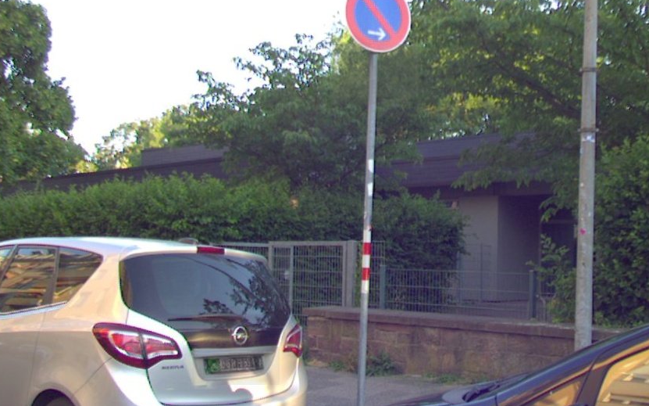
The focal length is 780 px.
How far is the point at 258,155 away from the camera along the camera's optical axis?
15892 mm

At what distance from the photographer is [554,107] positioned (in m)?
11.4

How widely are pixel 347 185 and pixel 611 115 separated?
611cm

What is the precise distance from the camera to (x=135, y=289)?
4668 millimetres

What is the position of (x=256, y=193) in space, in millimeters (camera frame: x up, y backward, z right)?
(151, -13343, -1139)

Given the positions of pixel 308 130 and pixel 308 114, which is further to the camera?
pixel 308 114

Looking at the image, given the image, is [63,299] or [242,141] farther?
[242,141]

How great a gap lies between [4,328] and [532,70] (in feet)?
26.7

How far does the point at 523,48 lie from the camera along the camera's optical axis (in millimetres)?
10368

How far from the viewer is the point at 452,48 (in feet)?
35.7

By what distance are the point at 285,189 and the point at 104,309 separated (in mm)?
9260

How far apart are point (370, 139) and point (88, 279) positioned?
32.7 ft

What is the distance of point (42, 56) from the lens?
24.7 meters

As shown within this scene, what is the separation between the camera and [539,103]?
37.5 feet

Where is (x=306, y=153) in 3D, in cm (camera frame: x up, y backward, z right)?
(103, -1698, -37)

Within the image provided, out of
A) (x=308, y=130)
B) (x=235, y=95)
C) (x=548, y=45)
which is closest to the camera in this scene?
(x=548, y=45)

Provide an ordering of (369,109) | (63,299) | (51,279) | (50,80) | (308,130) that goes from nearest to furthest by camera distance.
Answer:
(63,299), (51,279), (308,130), (369,109), (50,80)

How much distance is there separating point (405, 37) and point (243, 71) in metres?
9.83

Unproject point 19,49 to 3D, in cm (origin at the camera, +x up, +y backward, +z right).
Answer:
(440, -2369, -901)

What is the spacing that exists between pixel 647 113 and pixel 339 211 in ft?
19.2

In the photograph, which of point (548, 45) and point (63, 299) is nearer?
point (63, 299)

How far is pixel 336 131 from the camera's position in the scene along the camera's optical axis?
52.4 ft

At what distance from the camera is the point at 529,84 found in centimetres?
1178
